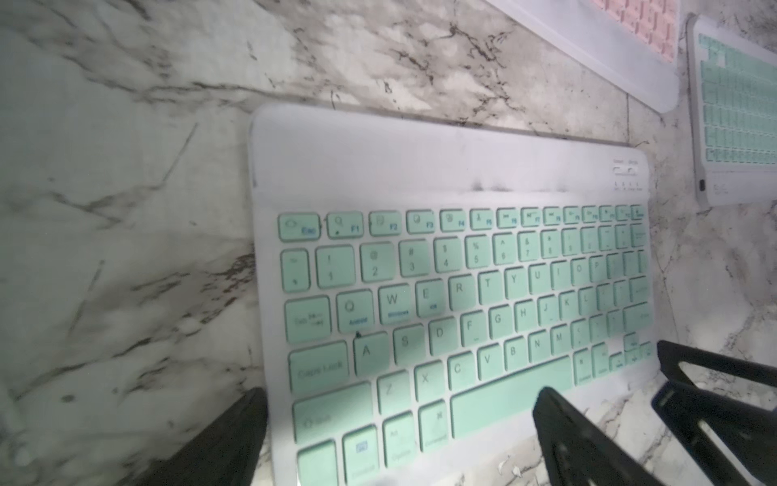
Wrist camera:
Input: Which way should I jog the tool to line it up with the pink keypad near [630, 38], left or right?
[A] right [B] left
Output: [A]
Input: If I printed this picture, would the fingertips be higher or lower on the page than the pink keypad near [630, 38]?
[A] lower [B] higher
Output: [A]
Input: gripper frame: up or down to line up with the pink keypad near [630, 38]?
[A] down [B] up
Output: [B]
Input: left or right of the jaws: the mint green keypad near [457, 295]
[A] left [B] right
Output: [B]
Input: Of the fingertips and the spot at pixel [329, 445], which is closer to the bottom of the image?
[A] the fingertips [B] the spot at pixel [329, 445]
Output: [B]
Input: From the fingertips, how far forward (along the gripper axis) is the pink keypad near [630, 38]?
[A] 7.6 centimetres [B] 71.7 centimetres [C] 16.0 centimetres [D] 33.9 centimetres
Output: [C]
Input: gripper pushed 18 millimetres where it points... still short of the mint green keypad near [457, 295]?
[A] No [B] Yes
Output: [B]
